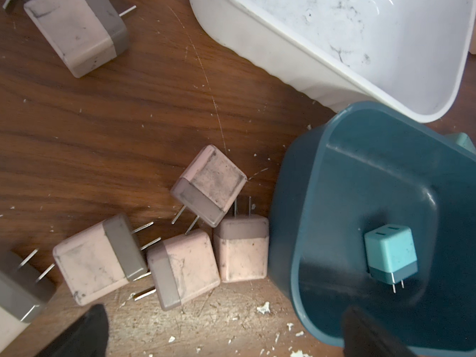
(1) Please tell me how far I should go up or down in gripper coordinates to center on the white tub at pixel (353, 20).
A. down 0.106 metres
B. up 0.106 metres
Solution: B.
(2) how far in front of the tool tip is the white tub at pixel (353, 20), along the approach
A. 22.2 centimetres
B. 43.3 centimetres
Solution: A.
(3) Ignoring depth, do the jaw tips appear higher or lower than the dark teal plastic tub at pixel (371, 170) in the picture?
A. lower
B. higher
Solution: A.
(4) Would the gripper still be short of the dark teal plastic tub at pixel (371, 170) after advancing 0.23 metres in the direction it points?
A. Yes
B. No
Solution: B.
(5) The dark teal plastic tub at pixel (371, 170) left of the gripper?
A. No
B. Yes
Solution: A.
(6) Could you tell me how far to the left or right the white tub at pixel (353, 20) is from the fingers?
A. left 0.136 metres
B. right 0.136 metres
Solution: B.
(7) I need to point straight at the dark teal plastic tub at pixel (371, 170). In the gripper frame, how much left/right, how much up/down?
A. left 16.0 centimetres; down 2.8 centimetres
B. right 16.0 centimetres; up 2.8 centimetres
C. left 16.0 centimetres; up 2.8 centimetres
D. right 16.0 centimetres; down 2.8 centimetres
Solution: D.
